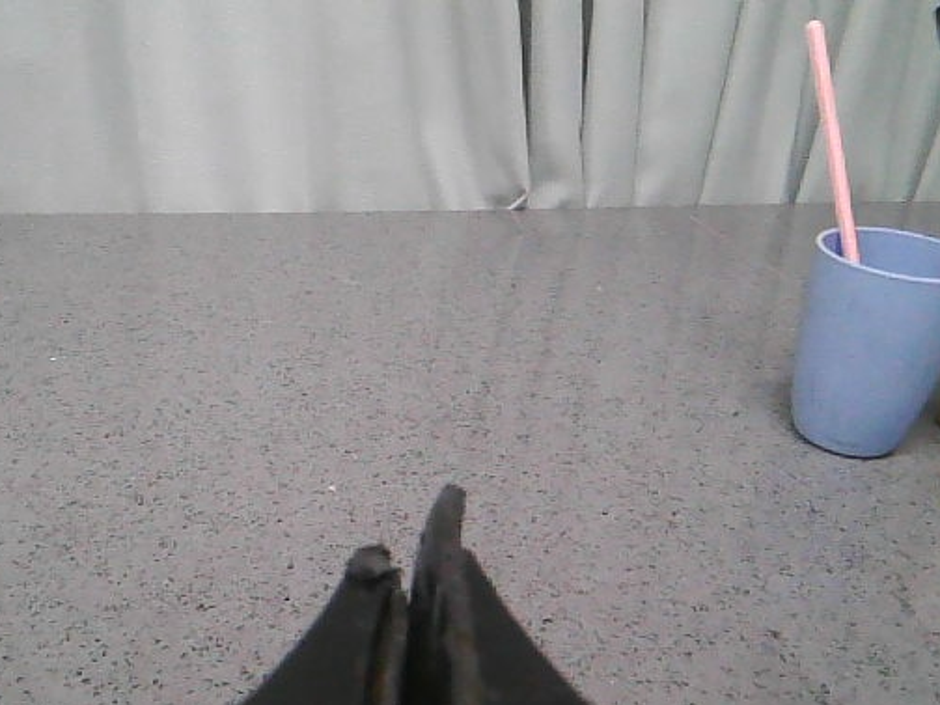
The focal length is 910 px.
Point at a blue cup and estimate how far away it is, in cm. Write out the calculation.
Pixel: (883, 327)
Edges: (861, 456), (906, 231)
Apparent size = sqrt((906 - 861)**2 + (456 - 231)**2) = 229 px
Actual size ~ 12.0 cm
Distance = focal length * actual size / apparent size = 910 * 12.0 / 229 = 47.7 cm
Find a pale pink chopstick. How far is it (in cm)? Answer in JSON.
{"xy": [825, 94], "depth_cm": 46.0}
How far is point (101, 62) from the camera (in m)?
0.731
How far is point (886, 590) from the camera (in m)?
0.394
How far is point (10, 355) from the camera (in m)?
0.549
